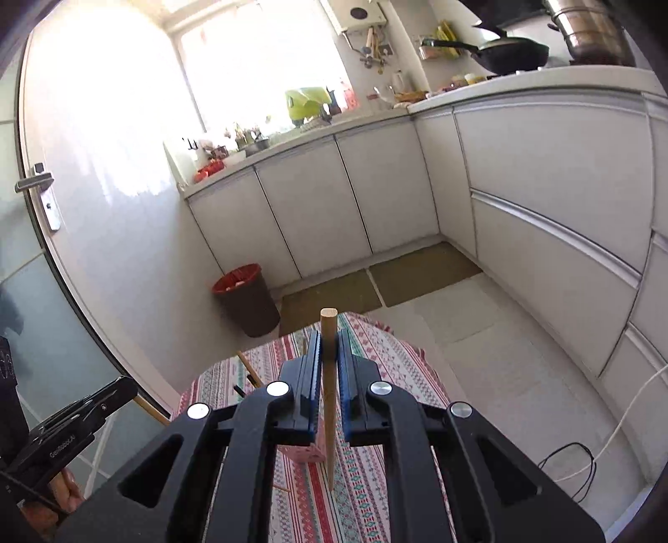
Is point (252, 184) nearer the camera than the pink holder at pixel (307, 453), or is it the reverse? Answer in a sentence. Weighing point (252, 184) against the pink holder at pixel (307, 453) for camera distance, the nearer is the pink holder at pixel (307, 453).
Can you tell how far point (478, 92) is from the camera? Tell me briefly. Along the camera's viewing axis, point (478, 92) is 0.490 m out.
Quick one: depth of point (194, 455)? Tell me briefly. Point (194, 455) sits 0.046 m from the camera.
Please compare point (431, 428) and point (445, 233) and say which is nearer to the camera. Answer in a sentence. Between point (431, 428) and point (445, 233), the one more in the foreground is point (431, 428).
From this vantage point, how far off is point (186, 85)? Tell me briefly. The camera is separated from point (186, 85) by 1.300 m.
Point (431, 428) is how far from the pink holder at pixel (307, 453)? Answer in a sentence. The real-world distance between the pink holder at pixel (307, 453) and point (431, 428) is approximately 0.381 m.
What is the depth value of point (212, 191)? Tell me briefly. The photo places point (212, 191) at a depth of 1.131 m.
